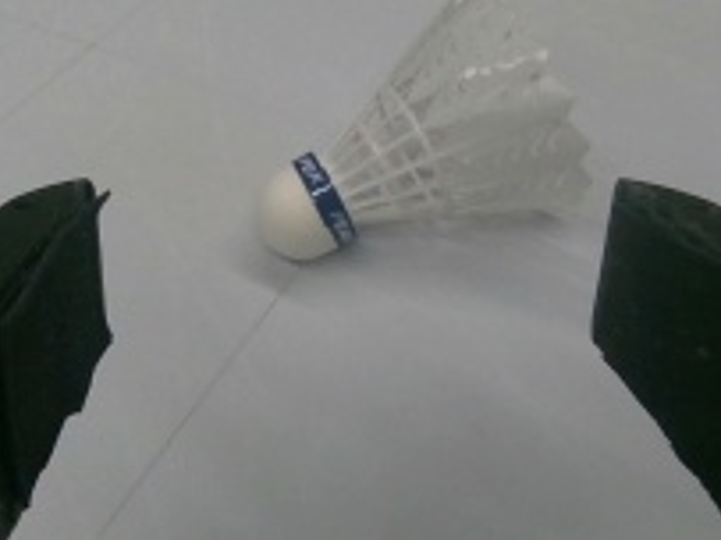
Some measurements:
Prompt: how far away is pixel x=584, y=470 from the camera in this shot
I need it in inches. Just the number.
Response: 7.0

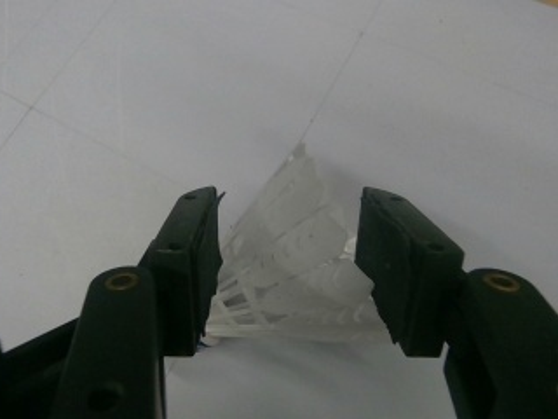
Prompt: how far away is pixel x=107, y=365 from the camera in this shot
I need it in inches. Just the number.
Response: 2.0

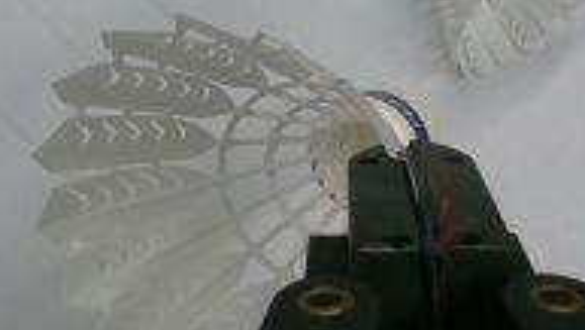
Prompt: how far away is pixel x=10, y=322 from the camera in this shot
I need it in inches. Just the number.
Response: 7.5

